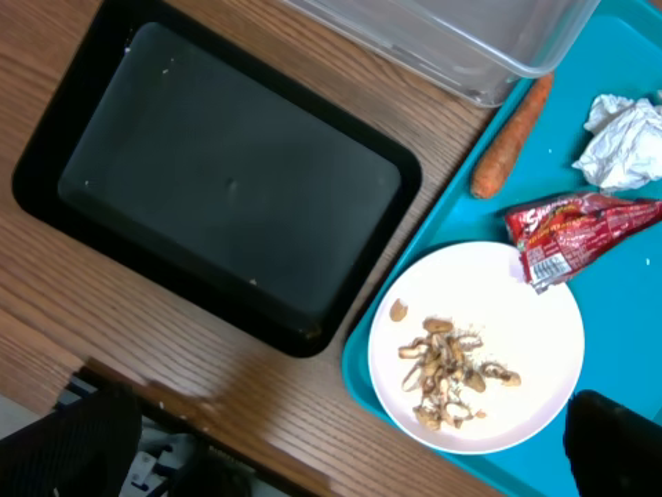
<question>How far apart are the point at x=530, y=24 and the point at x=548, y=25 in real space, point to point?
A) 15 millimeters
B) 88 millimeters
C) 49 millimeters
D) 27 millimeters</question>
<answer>A)</answer>
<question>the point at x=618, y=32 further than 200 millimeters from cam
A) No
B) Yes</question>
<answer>B)</answer>
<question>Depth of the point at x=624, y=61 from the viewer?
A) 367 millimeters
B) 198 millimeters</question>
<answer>A)</answer>
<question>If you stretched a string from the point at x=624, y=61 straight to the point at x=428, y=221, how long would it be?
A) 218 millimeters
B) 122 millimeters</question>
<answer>A)</answer>
